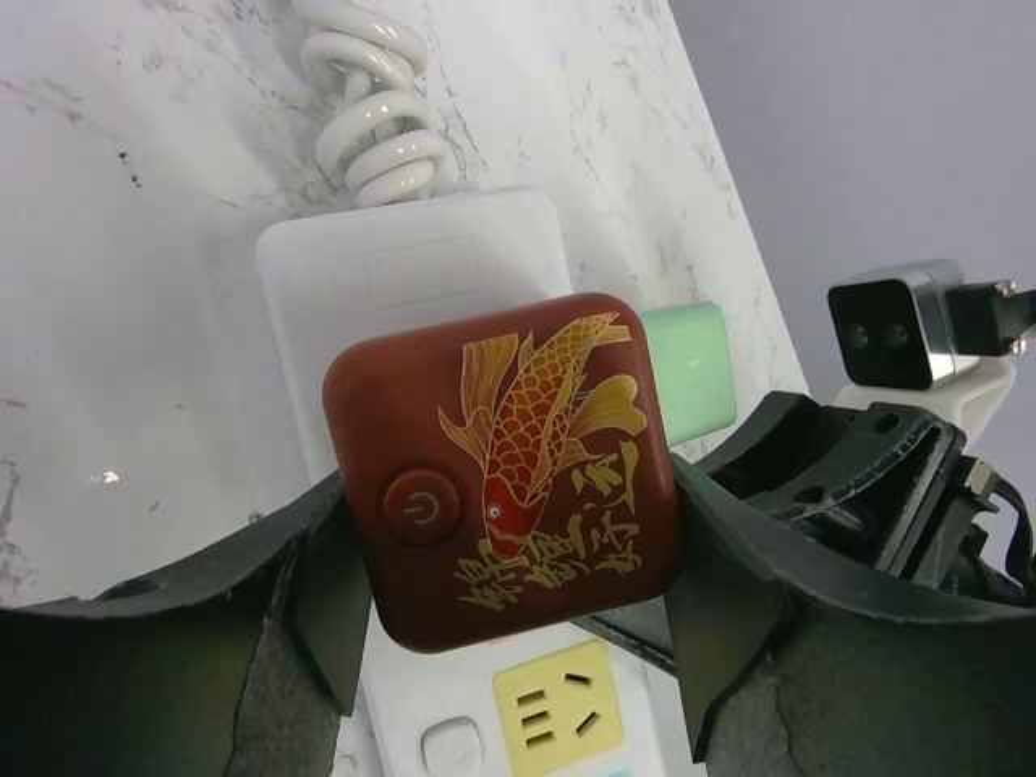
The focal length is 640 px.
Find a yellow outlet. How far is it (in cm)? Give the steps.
Location: (556, 700)
Opposite edges: (503, 729), (614, 692)
Size in pixels = √((614 − 503)² + (729 − 692)²) = 117 px
Actual size ≈ 3.4 cm
Distance = focal length × actual size ÷ size in pixels = 640 × 3.4 ÷ 117 = 18.6 cm
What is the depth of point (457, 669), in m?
0.171
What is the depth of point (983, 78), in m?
0.355
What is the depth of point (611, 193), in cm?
30.0
